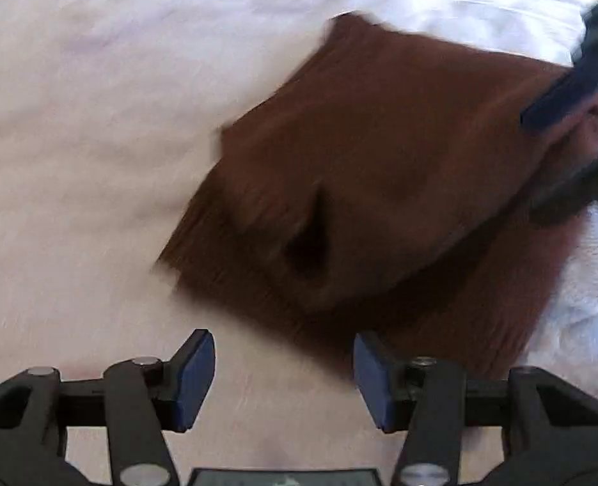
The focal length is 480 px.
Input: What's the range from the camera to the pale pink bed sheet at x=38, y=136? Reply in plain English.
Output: The pale pink bed sheet at x=38, y=136 appears at a camera distance of 40.8 centimeters.
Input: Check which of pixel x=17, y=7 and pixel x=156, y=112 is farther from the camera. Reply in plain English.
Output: Of pixel x=17, y=7 and pixel x=156, y=112, the more distant from the viewpoint is pixel x=17, y=7.
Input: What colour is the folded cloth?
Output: The folded cloth is brown.
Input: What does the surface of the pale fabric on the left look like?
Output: Soft and slightly wrinkled
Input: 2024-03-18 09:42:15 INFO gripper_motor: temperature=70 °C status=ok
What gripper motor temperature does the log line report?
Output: The log line reports a gripper motor temperature of 70 °C.
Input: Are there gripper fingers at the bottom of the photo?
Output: Yes, two gripper fingers can be seen at the bottom.
